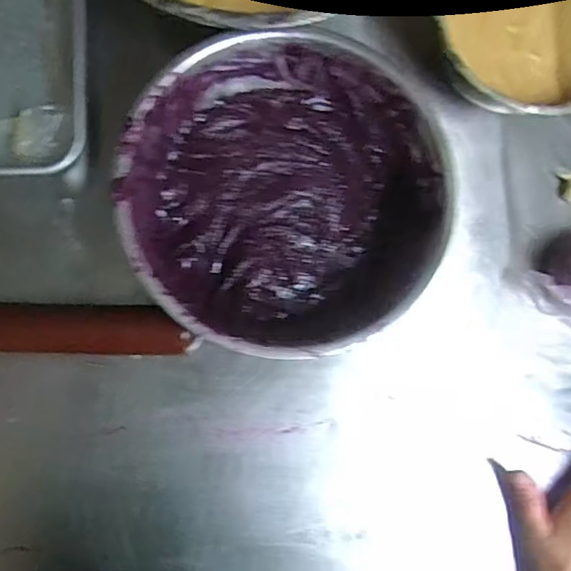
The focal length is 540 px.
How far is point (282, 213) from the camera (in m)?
0.399
